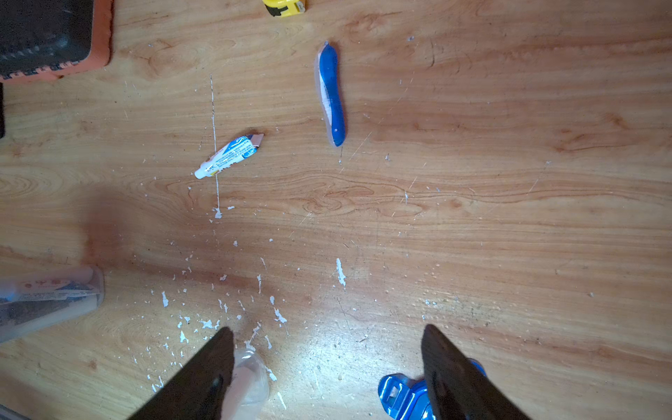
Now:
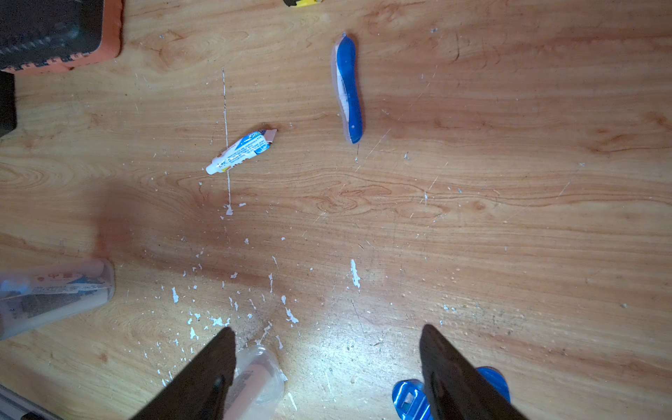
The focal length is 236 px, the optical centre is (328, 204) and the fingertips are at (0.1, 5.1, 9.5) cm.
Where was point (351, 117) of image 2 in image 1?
[334, 121]
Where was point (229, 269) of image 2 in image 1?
[218, 272]
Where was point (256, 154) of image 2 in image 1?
[243, 158]
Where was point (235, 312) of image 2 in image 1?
[224, 314]
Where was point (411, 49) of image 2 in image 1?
[389, 56]
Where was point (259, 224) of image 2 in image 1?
[248, 226]
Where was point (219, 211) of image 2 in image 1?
[208, 215]
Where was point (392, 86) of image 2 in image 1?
[372, 91]
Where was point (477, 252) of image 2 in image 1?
[455, 248]
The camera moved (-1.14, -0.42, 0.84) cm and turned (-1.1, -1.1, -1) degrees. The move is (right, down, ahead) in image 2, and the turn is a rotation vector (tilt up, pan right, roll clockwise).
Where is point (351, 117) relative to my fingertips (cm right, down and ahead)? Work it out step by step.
In image 1: (334, 121)
Lens distortion: small
Without the rotation = (334, 121) rotated by (1.1, 1.1, 1) degrees = (340, 116)
Shift in x = 340 - 351 = -11 px
Pixels from centre = 340 - 328 = 12 px
Depth = (focal length * move right - pixels from centre * move ahead) / shift = (236 * (-1.14) - 12 * 0.84) / (-11) = (-269.04 - 10.08) / (-11) = -279.12 / (-11) = 25.4 cm
Right of the camera: about 2.4 cm
Down from the camera: about -8.7 cm
Offset = (right, down, depth) - fingertips = (2.4, -8.7, 25.4) - (0.1, 5.1, 9.5) = (2.3, -13.8, 15.9) cm
Would closing now pinch that exact spot? no
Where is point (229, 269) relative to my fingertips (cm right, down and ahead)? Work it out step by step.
In image 1: (218, 272)
Lens distortion: small
Without the rotation = (218, 272) rotated by (1.1, 1.1, 1) degrees = (223, 265)
Shift in x = 223 - 229 = -6 px, too small to triangulate
Depth by eye: about 29.9 cm
Right of the camera: about -12.6 cm
Down from the camera: about 7.7 cm
Offset = (right, down, depth) - fingertips = (-12.6, 7.7, 29.9) - (0.1, 5.1, 9.5) = (-12.7, 2.6, 20.4) cm
Would closing now pinch that exact spot? no
